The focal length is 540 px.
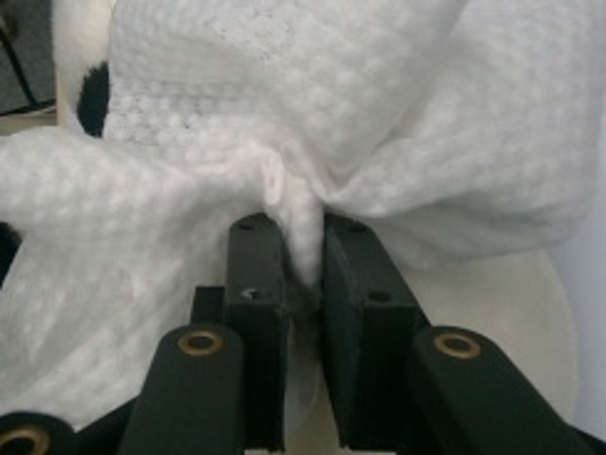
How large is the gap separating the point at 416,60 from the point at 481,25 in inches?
0.97

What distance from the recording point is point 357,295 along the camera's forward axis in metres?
0.08

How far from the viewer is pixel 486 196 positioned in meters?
0.11

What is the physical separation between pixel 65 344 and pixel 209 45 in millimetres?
70

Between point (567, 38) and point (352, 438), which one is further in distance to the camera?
point (567, 38)

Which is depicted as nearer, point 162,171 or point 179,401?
point 179,401

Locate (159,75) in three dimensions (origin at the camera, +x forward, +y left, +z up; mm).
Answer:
(121, 33, 35)

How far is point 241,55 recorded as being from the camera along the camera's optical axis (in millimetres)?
100

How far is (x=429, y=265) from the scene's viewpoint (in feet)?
0.43

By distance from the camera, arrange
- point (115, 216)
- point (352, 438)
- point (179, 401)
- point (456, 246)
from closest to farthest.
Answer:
point (179, 401) < point (352, 438) < point (115, 216) < point (456, 246)

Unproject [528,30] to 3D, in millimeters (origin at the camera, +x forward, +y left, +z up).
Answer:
(108, -43, 38)

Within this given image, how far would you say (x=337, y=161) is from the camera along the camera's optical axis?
103 mm

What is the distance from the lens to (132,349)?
4.23 inches

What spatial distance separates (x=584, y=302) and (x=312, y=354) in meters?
0.14

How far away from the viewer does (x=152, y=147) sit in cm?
11.8

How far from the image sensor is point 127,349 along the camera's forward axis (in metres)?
0.11

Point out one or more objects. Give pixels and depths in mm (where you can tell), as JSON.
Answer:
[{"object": "plush", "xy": [510, 330]}, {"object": "wipe", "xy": [312, 80], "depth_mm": 95}]
